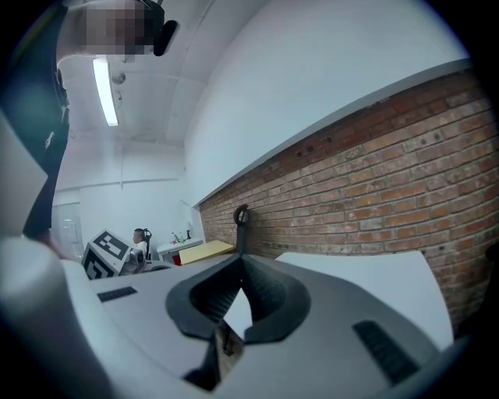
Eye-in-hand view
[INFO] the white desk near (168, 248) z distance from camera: 147 cm
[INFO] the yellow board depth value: 129 cm
